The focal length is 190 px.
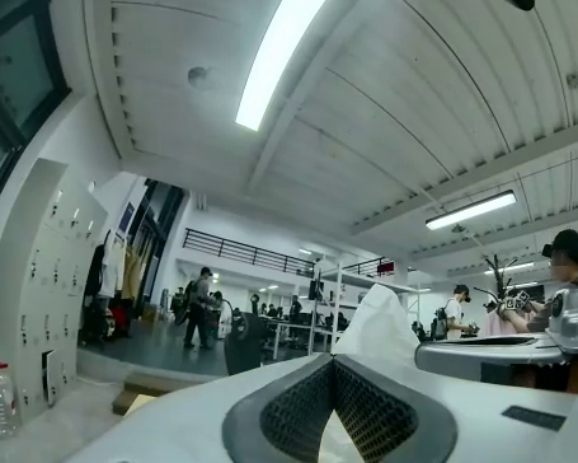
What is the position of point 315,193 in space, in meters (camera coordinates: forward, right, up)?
(2.616, 0.351, 0.515)

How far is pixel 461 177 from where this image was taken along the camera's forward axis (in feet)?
5.14

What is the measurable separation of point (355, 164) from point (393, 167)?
1.357 ft

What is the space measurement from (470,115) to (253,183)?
2.35m

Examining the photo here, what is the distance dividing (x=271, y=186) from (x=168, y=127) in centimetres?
141.9

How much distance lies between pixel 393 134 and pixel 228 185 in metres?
2.08

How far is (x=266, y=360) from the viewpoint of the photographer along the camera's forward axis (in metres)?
2.87

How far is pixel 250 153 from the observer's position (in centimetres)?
217.9

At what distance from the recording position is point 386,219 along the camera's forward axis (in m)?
2.51

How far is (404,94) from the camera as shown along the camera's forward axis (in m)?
1.18

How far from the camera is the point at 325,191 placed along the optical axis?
2.52 m

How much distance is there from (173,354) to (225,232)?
12.053 ft

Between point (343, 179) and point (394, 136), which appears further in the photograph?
point (343, 179)

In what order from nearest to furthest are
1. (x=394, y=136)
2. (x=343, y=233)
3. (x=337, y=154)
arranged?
(x=394, y=136)
(x=337, y=154)
(x=343, y=233)

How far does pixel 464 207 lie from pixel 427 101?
124.4cm

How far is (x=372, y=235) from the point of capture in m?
3.38

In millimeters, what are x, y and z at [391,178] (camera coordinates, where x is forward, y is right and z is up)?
(2012, 1153, 645)

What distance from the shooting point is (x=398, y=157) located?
1.72 metres

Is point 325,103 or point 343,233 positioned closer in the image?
point 325,103

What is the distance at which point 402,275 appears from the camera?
345.7cm

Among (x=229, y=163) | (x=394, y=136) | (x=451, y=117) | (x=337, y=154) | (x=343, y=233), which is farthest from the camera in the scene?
(x=343, y=233)

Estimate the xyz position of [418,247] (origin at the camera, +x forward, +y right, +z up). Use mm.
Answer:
(3424, 2671, -265)

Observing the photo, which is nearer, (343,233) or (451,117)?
(451,117)
